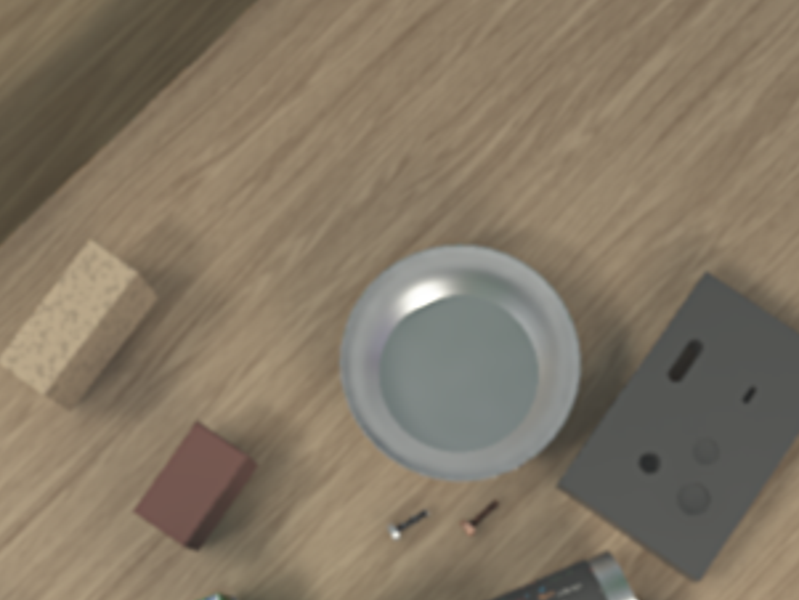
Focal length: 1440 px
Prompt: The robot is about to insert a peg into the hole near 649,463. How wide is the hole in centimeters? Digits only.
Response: 1.4

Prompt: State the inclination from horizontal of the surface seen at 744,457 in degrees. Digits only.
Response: 0

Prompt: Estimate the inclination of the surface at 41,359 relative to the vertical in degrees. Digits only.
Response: 90

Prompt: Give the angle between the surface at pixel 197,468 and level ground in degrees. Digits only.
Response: 0

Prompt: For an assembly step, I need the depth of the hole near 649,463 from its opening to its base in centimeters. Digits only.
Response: 1.4

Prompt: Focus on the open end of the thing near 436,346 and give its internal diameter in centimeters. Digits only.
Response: 14.5

